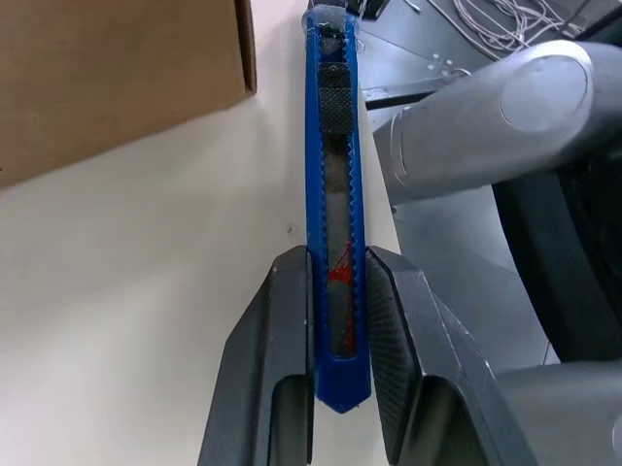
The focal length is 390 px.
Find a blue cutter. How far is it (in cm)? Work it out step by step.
Location: (333, 194)
Edge pixels: (306, 210), (364, 208)
Size in pixels = sqrt((364 - 306)^2 + (210 - 208)^2) = 58 px
Real size: about 1.5 cm
Distance = focal length * real size / size in pixels = 390 * 1.5 / 58 = 10.1 cm
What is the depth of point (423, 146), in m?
0.329
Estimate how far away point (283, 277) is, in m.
0.076
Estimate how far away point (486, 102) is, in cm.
27.4
